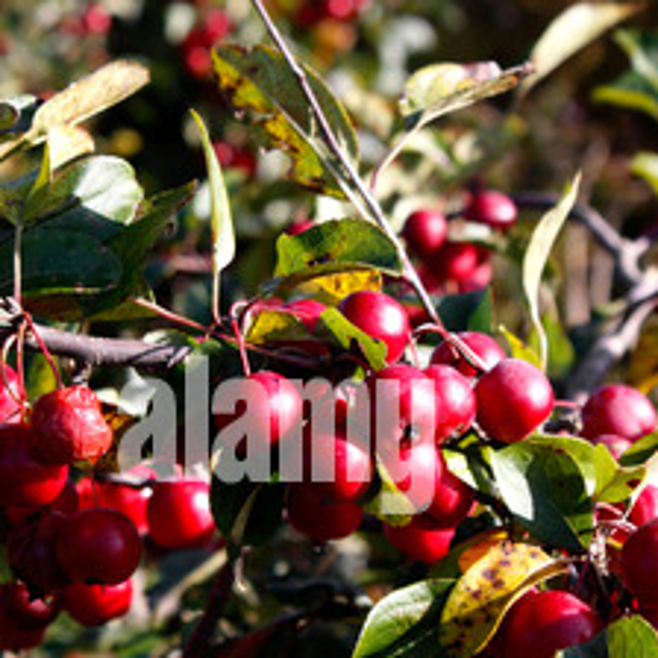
Q1. Estimate depth: the yellow leaf seen at [489, 588]. Answer in centimetres. Tell me briefly.
A1. Depth: 37.6 centimeters.

